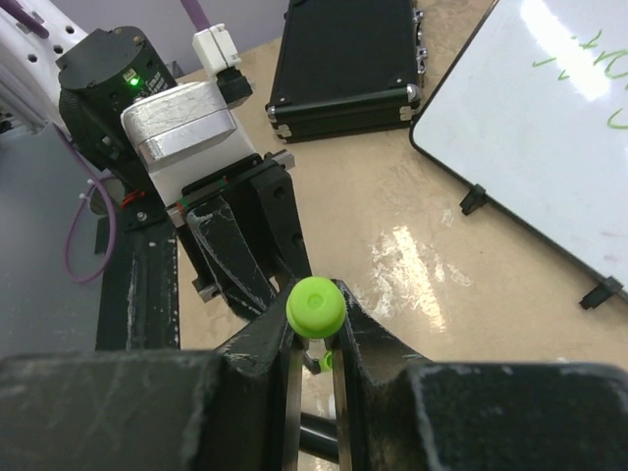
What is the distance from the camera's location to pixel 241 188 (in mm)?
212

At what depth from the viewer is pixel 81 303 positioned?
0.514 metres

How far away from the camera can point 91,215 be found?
596mm

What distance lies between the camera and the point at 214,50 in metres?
0.174

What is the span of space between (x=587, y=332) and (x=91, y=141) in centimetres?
42.6

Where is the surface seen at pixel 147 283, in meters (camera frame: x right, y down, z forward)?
(-0.229, 0.055, 0.506)

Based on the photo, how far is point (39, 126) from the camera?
2.503 feet

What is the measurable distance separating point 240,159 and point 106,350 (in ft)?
1.229

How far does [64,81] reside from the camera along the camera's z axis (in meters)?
0.218

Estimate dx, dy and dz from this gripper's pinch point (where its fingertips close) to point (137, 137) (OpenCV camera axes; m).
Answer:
(-0.074, -0.060, 0.008)

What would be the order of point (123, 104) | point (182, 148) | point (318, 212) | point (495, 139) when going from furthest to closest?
point (318, 212) → point (495, 139) → point (123, 104) → point (182, 148)

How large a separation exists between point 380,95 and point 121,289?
1.384 ft

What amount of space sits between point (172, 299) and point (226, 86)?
0.373 m

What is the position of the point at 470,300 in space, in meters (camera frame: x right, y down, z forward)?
(0.151, 0.060, 0.391)

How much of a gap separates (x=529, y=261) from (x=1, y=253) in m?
0.757

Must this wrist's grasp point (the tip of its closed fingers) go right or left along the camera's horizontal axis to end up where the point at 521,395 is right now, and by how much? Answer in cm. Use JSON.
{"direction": "right", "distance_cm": 1.8}

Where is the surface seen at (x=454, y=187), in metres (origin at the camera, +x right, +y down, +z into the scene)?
(0.159, -0.064, 0.462)

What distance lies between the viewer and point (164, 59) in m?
0.748

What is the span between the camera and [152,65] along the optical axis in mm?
225

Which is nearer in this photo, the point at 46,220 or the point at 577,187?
the point at 577,187

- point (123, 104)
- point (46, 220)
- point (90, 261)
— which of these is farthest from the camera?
point (46, 220)

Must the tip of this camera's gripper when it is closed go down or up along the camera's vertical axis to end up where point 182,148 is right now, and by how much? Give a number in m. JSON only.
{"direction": "up", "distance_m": 0.056}

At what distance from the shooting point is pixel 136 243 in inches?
21.39

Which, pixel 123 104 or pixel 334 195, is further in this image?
pixel 334 195

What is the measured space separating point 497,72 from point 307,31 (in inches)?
12.32

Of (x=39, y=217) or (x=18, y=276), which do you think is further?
(x=39, y=217)

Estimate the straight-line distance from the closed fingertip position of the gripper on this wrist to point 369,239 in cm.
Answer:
31.4
